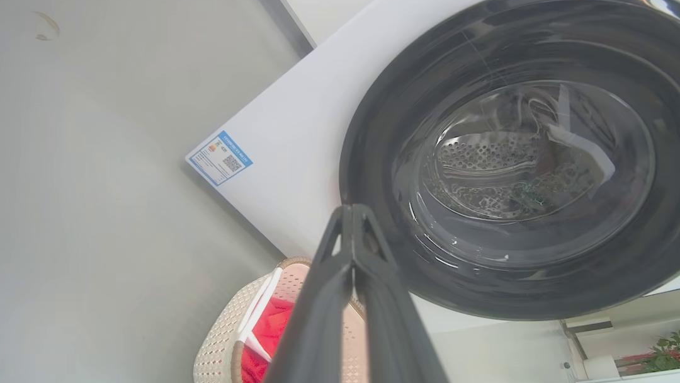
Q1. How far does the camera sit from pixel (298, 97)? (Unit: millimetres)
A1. I'd say 424 millimetres.

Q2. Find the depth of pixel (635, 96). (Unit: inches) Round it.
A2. 12 inches.

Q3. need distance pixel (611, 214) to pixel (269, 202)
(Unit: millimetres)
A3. That's roughly 518 millimetres.

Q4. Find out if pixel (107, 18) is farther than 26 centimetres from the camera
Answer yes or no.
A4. Yes

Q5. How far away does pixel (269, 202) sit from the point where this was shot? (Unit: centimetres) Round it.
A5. It's 56 centimetres away.

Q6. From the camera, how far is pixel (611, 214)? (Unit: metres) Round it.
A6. I'd say 0.38 metres.

